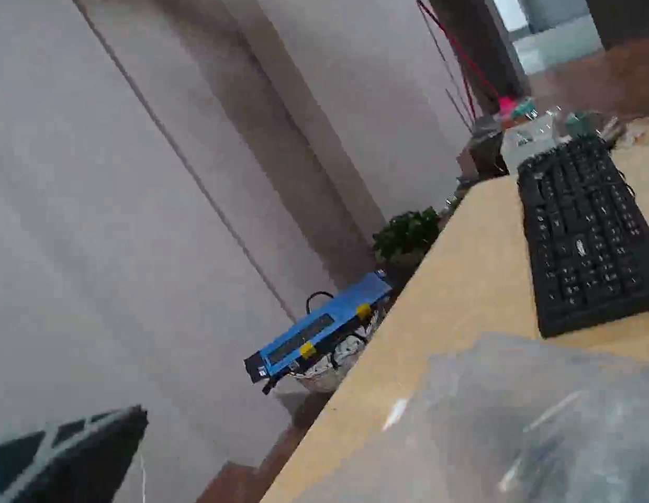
[request] What is the depth separation between the spot at pixel [119, 278] and the spot at pixel [418, 194], the farther of the two? Give it in feet.
[reply] 3.9 feet.
[request] Of the two, the spot at pixel [494, 88] and the spot at pixel [319, 232], which one is farther back?
[reply] The spot at pixel [494, 88], I'd say.
[request] Which object has the greater depth, the spot at pixel [462, 215] or the spot at pixel [413, 65]?
[reply] Probably the spot at pixel [413, 65].
